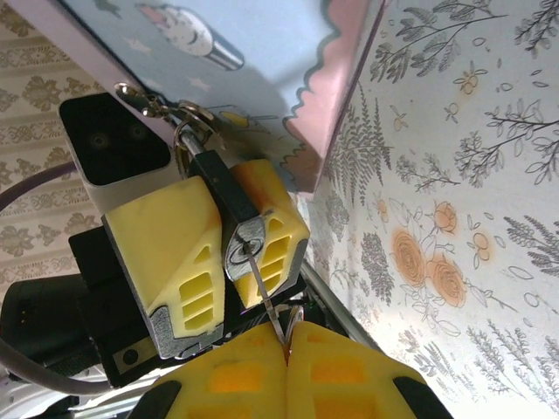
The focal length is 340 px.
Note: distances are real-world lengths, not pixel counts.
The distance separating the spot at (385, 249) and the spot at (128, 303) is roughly 7.5 inches.
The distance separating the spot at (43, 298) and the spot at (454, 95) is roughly 9.6 inches.
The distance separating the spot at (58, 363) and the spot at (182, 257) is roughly 6.1 inches.
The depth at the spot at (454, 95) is 6.2 inches.
